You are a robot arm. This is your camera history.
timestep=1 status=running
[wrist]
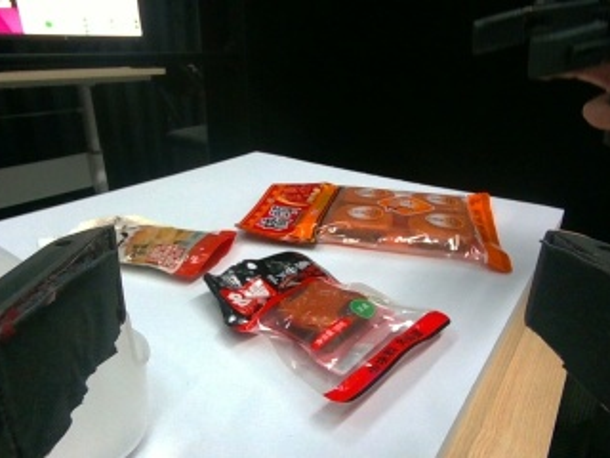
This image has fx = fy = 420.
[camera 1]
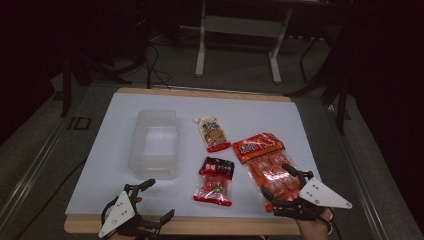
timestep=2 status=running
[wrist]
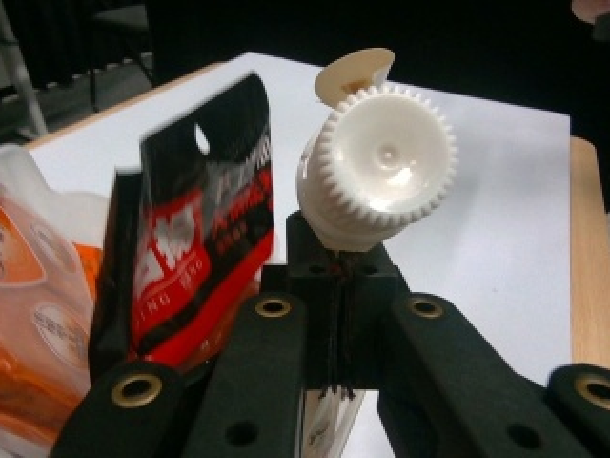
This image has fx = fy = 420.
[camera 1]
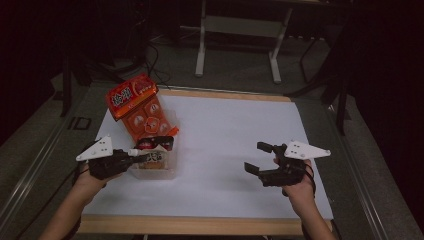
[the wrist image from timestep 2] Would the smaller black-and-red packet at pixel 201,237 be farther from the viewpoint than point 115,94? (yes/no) No
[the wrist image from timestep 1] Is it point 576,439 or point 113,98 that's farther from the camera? Point 113,98
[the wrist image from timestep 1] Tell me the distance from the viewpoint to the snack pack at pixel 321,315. ~26.9 centimeters
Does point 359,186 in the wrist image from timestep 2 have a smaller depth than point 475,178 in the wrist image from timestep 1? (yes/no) Yes
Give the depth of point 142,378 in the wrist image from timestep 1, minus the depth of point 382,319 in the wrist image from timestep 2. 10.8 centimeters
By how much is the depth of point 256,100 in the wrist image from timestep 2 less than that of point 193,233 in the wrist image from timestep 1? 24.0 centimeters
